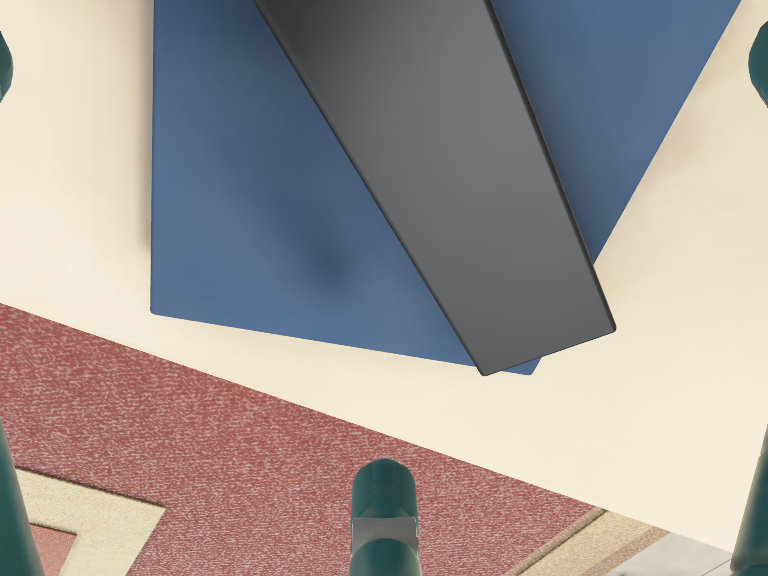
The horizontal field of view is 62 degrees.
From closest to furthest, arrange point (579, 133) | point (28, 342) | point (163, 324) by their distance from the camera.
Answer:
point (579, 133), point (163, 324), point (28, 342)

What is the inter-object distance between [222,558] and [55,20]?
1.49m

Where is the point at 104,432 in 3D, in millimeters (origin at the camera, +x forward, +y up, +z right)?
(1187, -267, -517)

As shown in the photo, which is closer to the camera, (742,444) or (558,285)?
(558,285)

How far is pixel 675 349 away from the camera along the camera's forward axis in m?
0.29

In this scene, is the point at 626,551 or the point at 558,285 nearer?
the point at 558,285

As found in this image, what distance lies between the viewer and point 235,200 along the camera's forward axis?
20.4 centimetres

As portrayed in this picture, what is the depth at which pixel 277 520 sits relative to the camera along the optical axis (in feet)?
4.54

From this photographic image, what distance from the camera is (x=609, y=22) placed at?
0.17m

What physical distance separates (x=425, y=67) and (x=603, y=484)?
28.1 centimetres

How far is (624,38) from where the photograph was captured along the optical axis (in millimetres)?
173

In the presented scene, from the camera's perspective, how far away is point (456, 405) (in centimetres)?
31.4

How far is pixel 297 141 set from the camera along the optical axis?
0.19 meters

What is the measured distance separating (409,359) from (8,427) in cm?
114.7

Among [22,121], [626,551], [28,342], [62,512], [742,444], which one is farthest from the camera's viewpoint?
[626,551]

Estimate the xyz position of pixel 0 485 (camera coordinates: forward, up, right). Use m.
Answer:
(0.058, -0.018, -0.035)

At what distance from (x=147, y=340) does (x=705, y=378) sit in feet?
0.85

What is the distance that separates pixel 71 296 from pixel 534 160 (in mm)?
198

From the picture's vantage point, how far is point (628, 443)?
335 millimetres

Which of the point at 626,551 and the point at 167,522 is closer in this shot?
the point at 167,522

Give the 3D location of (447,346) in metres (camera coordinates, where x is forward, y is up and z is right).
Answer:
(0.247, -0.022, 0.024)

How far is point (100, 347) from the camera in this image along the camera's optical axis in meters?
1.05

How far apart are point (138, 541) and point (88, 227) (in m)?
1.38
